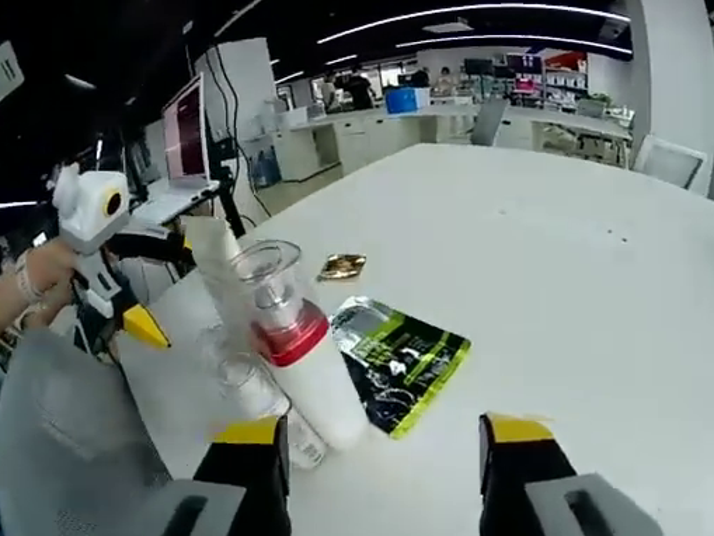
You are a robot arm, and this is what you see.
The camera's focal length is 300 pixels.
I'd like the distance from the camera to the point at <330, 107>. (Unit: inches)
The camera is 174.4 in from the point at <330, 107>.
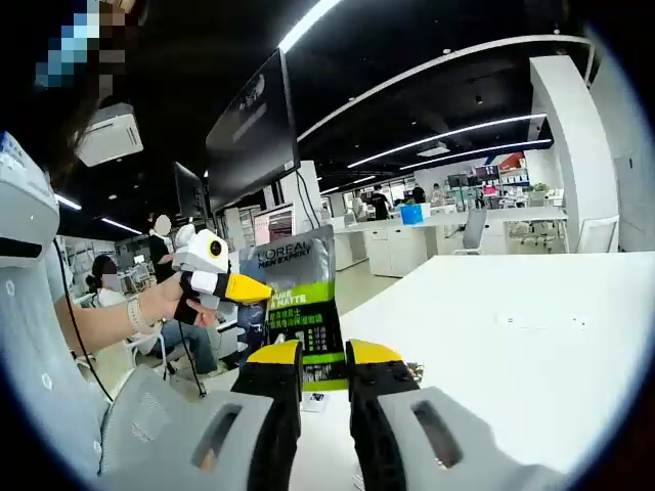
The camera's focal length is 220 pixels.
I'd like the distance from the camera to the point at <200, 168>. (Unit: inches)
The camera is 132.9 in from the point at <200, 168>.
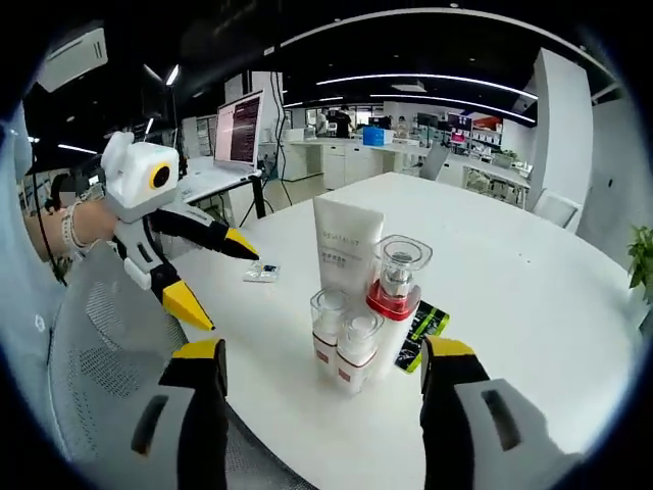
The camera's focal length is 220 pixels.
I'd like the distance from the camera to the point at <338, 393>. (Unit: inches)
The camera is 7.6 in from the point at <338, 393>.
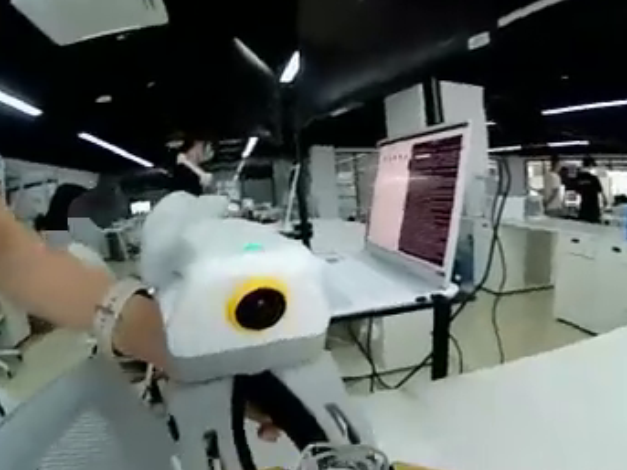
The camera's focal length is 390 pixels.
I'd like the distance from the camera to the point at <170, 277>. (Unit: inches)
The camera is 6.5 in from the point at <170, 277>.
